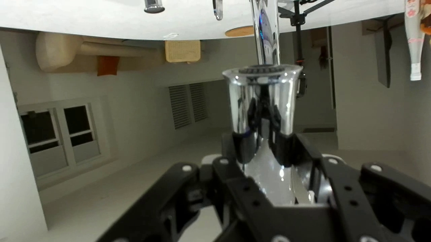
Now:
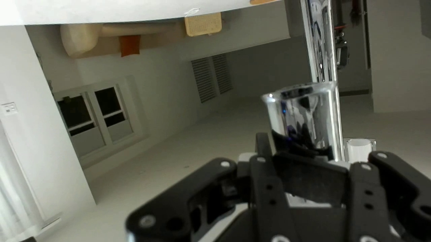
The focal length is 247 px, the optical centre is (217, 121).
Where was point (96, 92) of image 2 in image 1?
[65, 110]
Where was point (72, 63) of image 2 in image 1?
[44, 78]
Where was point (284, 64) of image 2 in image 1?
hidden
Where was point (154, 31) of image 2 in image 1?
[134, 54]
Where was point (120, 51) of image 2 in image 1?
[97, 70]
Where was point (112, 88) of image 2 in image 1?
[83, 106]
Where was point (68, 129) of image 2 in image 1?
[29, 145]
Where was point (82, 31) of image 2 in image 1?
[59, 46]
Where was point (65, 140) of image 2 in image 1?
[24, 157]
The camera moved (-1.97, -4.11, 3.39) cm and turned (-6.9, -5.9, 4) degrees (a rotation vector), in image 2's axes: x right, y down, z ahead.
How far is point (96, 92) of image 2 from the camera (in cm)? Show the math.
Same point in image 1: (65, 110)
Lens distortion: small
Corrected for the turn = (65, 110) rotated by (6.9, 5.9, -4) degrees = (95, 91)
Shift in x = 95 - 96 = -1 px, too small to triangulate
Depth by eye ~ 467.3 cm
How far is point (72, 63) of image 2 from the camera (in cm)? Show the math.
Same point in image 1: (44, 78)
Lens distortion: small
Corrected for the turn = (44, 78) rotated by (6.9, 5.9, -4) degrees = (72, 61)
Shift in y = 61 - 63 = -2 px, too small to triangulate
Depth by eye ~ 425.7 cm
